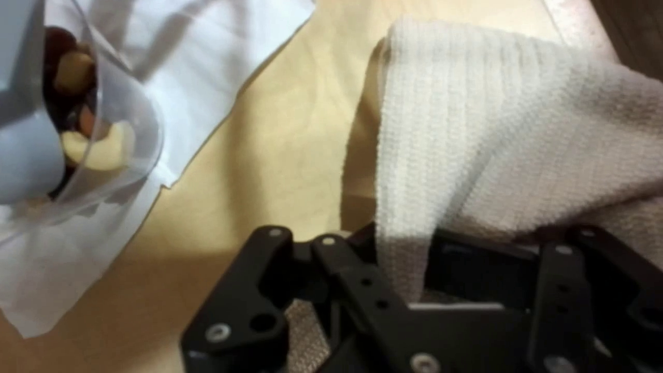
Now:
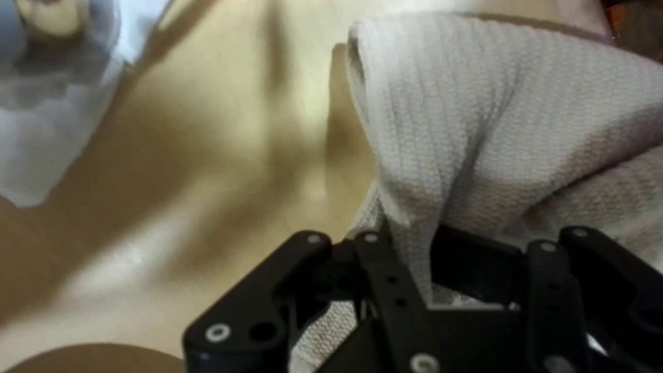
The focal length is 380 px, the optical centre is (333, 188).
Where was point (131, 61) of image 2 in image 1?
[169, 183]
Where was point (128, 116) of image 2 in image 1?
[156, 238]
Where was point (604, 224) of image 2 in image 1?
out of view
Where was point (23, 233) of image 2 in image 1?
[24, 357]
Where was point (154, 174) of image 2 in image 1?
[175, 303]
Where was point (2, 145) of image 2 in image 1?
[21, 263]
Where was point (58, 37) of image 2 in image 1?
[98, 170]
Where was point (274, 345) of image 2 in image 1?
on the gripper
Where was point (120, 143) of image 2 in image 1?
[145, 266]
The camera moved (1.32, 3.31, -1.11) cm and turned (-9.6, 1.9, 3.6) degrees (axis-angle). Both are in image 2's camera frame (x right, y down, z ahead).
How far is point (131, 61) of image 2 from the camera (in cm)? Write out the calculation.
Same point in image 1: (169, 183)
Lens distortion: small
Without the rotation = (169, 183) rotated by (9.6, -1.9, -3.6) degrees = (149, 129)
Disparity in y = 129 − 61 = 68 px
Pixels from centre = 129 − 188 = -59 px
Depth = (focal length × move down − pixels from centre × move ahead) / disparity = (380 × 3.31 − (-59) × (-1.11)) / 68 = (1257.8 − 65.49) / 68 = 1192.31 / 68 = 17.5 cm
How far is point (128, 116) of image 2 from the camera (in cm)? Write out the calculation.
Same point in image 1: (156, 238)
Lens distortion: small
Without the rotation = (156, 238) rotated by (9.6, -1.9, -3.6) degrees = (144, 186)
Disparity in y = 186 − 116 = 70 px
Pixels from centre = 186 − 188 = -2 px
Depth = (focal length × move down − pixels from centre × move ahead) / disparity = (380 × 3.31 − (-2) × (-1.11)) / 70 = (1257.8 − 2.22) / 70 = 1255.58 / 70 = 17.9 cm
